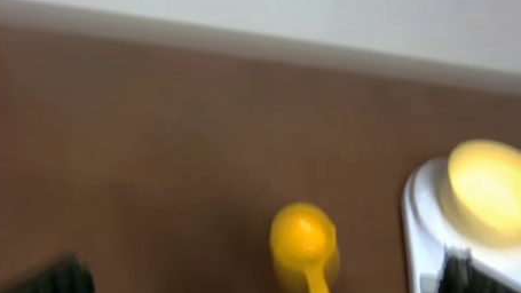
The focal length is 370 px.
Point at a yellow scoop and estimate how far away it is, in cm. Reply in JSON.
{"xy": [304, 247], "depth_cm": 38.2}
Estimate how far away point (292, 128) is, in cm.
51.2
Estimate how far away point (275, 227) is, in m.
0.40
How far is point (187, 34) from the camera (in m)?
0.64
